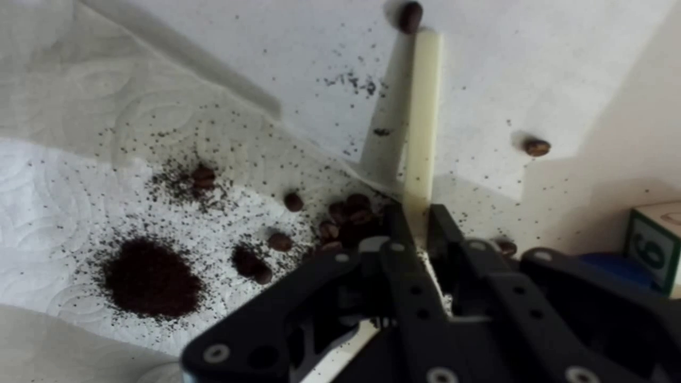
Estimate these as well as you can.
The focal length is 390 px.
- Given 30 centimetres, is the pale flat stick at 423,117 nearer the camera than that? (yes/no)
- Yes.
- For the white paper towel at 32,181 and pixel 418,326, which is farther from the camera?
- The white paper towel at 32,181.
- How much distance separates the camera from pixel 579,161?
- Around 16.9 centimetres.
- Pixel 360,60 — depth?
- Around 15.0 centimetres.
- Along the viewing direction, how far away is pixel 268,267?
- Around 18.5 centimetres.
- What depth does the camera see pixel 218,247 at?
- Around 18.1 centimetres.
